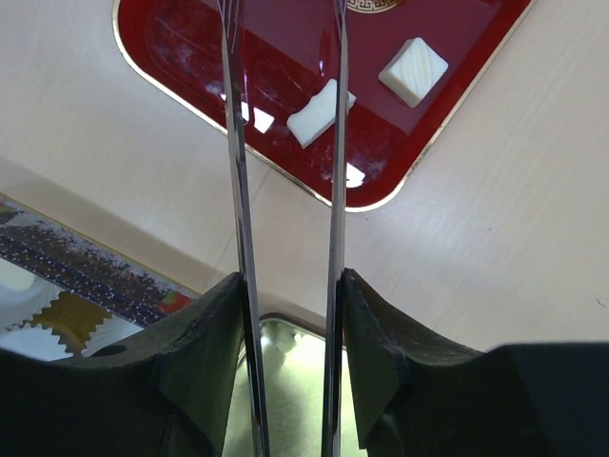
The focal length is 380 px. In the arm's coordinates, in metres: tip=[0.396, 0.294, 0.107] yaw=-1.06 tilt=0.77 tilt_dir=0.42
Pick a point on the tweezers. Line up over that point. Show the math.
Tweezers: pixel (231, 14)
Going straight down, the gripper lands at: (287, 249)
Offset right in the picture ≈ -0.027 m
Offset up in the picture ≈ 0.128 m
Picture right, in the arm's axes = (cos(yaw), sin(yaw)) = (cos(-1.06), sin(-1.06)) = (0.489, -0.872)
Picture up, in the arm's axes = (-sin(yaw), cos(yaw)) = (0.872, 0.489)
Move = offset right × picture right + offset up × picture up = -0.027 × (0.489, -0.872) + 0.128 × (0.872, 0.489) = (0.098, 0.086) m
Goal = tip + move = (0.396, 0.294) + (0.098, 0.086) = (0.494, 0.380) m
Distance to move = √(0.098² + 0.086²) = 0.130 m
Lined up before moving (within 0.02 m)? 0.130 ≥ 0.02, so no
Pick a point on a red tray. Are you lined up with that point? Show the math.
Red tray: pixel (167, 37)
Going straight down, the gripper lands at: (287, 249)
Offset right in the picture ≈ -0.061 m
Offset up in the picture ≈ 0.116 m
Picture right, in the arm's axes = (cos(yaw), sin(yaw)) = (cos(-1.06), sin(-1.06)) = (0.489, -0.872)
Picture up, in the arm's axes = (-sin(yaw), cos(yaw)) = (0.872, 0.489)
Move = offset right × picture right + offset up × picture up = -0.061 × (0.489, -0.872) + 0.116 × (0.872, 0.489) = (0.071, 0.110) m
Goal = tip + move = (0.396, 0.294) + (0.071, 0.110) = (0.467, 0.404) m
Distance to move = √(0.071² + 0.110²) = 0.131 m
Lined up (within 0.02 m)? 0.131 ≥ 0.02, so no
